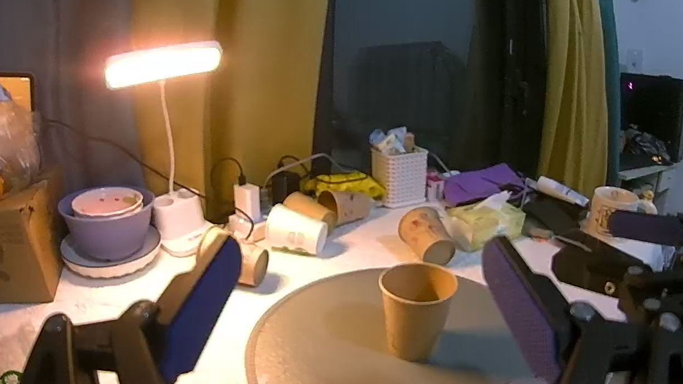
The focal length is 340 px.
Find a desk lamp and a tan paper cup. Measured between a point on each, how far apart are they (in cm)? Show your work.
Desk lamp: at (180, 222), depth ≈ 49.6 cm
Tan paper cup: at (298, 200), depth ≈ 58.3 cm
Gap in the image plane ≈ 18.9 cm
Depth gap = 58.3 − 49.6 = 8.7 cm
Distance = √(gap in the image plane² + depth gap²) = √(18.9² + 8.7²) = 20.8 cm
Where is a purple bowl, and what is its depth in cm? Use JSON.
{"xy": [100, 237], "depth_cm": 34.7}
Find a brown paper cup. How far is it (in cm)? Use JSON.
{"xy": [418, 293], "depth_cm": 32.7}
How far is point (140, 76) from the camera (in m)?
0.340
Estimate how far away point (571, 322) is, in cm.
6.8
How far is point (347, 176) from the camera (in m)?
0.716
